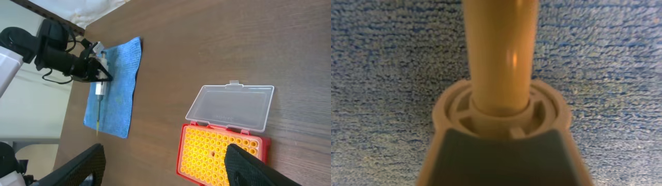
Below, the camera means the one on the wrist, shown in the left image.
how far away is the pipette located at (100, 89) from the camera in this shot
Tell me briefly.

Somewhere near 0.575 meters.

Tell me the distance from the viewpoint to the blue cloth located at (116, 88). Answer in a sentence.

The depth is 0.558 meters.

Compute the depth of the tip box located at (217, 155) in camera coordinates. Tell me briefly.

Approximately 0.242 meters.

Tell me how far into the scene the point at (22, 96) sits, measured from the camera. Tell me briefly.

1.290 meters.

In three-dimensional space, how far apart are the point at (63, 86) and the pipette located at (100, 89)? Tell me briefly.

Roughly 1.162 meters.

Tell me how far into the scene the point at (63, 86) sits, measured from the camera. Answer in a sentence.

I'd say 1.513 meters.

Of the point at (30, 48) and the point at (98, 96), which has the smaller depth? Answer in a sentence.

The point at (30, 48) is the nearer one.

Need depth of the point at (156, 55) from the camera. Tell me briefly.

0.461 meters.

